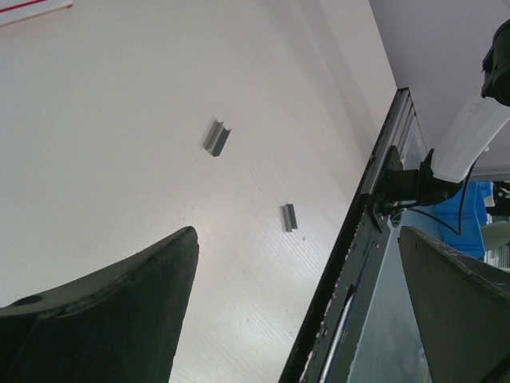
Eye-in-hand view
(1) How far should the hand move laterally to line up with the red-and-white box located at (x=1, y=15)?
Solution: 18cm to the left to line up with the red-and-white box located at (x=1, y=15).
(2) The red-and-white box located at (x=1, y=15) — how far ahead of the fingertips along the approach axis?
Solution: About 14cm.
